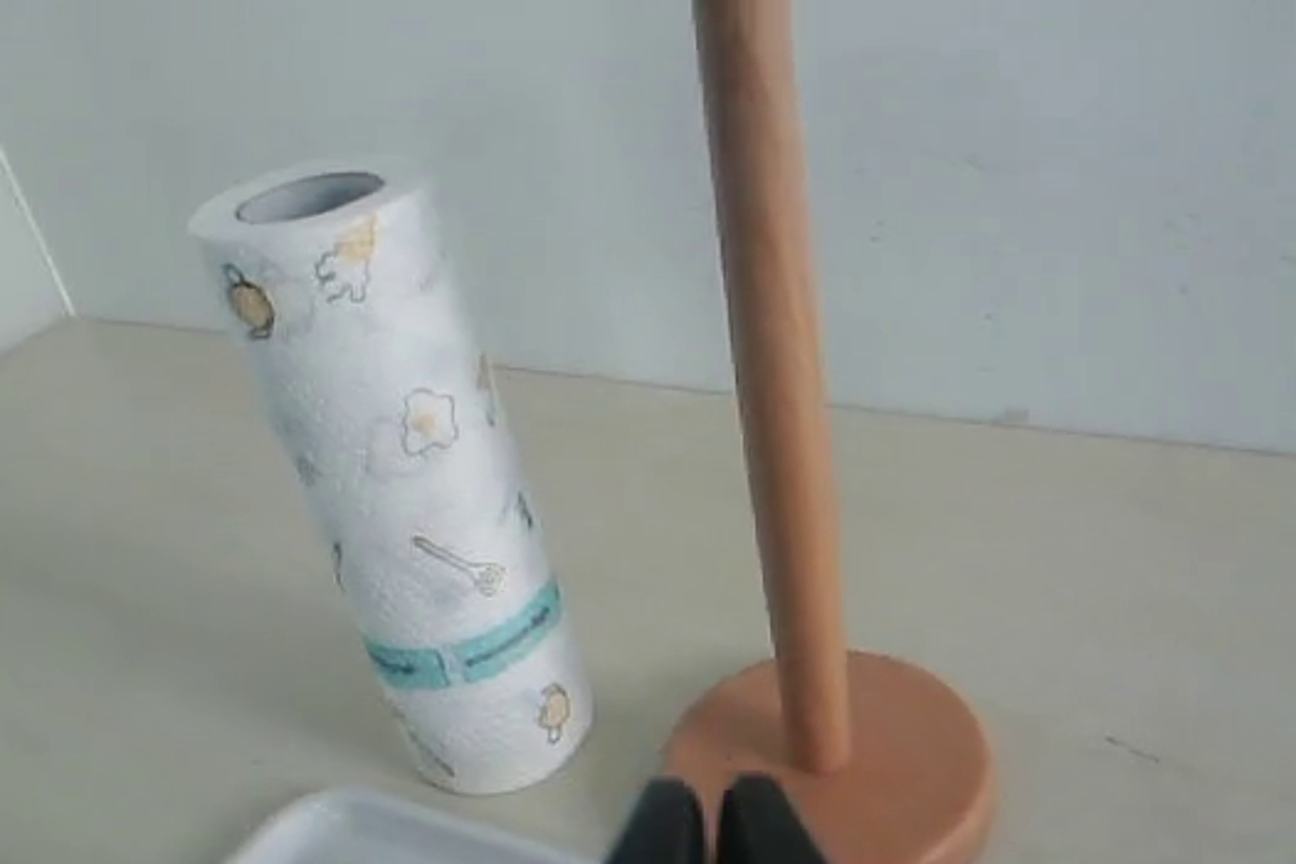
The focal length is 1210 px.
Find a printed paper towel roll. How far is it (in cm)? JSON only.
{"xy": [324, 257], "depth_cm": 38.2}
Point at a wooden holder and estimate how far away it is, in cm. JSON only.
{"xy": [880, 754], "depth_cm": 45.8}
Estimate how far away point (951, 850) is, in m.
0.425
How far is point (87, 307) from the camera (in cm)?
106.1
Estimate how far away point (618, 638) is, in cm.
57.8
